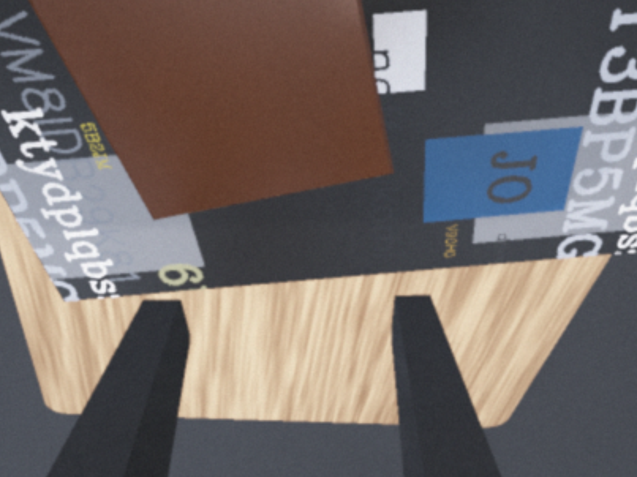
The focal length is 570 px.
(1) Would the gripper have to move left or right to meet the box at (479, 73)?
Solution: The box at (479, 73)? right.
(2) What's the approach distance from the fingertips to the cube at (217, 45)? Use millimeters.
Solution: I'd say 6 mm.
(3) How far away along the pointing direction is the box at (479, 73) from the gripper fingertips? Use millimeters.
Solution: It's 44 mm.
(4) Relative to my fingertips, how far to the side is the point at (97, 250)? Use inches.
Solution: About 2.0 in to the left.
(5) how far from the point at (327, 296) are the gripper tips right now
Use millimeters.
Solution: That's about 111 mm.
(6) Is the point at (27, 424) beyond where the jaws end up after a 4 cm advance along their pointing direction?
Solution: Yes.
